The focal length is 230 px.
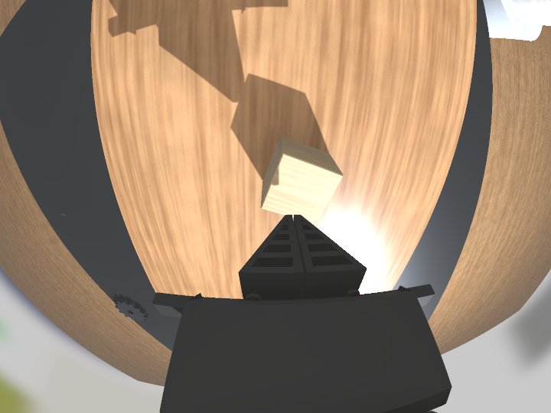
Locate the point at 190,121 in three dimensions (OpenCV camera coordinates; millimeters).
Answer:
(-60, -60, 148)

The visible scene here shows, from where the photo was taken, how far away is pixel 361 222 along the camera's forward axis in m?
0.20

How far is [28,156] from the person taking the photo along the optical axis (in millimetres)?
146

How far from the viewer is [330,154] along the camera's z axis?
0.536 feet

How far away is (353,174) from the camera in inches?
6.79

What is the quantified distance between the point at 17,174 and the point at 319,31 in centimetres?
199.2

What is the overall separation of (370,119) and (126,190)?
20.9 centimetres

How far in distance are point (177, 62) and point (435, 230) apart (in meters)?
0.28

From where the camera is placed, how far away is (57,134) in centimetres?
14.0

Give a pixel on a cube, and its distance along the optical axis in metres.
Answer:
(299, 180), 0.132 metres

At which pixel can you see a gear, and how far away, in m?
[132, 306], 0.269 m

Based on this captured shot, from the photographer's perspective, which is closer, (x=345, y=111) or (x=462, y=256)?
(x=345, y=111)

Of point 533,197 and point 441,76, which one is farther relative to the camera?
point 533,197

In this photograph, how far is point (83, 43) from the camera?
10.2 centimetres

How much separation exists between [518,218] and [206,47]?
2.30 metres

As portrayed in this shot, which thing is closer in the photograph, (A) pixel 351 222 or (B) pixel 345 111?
(B) pixel 345 111

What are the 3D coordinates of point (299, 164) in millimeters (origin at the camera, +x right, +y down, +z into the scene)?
(13, -24, 126)

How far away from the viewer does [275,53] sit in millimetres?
125

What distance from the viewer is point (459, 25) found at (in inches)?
3.85
